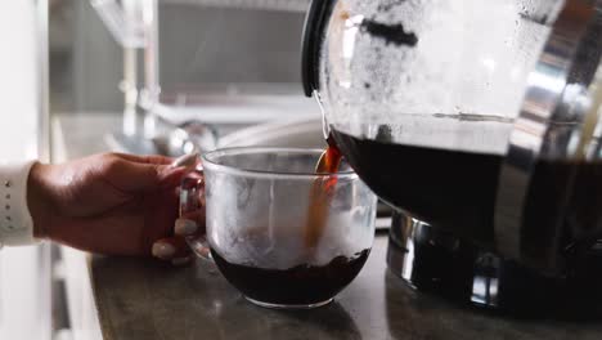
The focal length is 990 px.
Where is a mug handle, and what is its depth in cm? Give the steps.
Pixel: (194, 209)
Edges: (197, 157), (200, 256)
Apparent span = sqrt((200 - 197)^2 + (256 - 157)^2) = 99 px
Physical span ≈ 5.8 cm
Distance = focal length * physical span / apparent span = 990 * 5.8 / 99 = 58.0 cm
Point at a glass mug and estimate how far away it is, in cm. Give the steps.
Pixel: (278, 224)
Edges: (183, 183), (365, 258)
Apparent span = sqrt((365 - 183)^2 + (258 - 183)^2) = 197 px
Physical span ≈ 10.6 cm
Distance = focal length * physical span / apparent span = 990 * 10.6 / 197 = 53.3 cm
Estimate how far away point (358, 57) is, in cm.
49.3
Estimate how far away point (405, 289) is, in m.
0.580
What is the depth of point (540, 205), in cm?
43.2
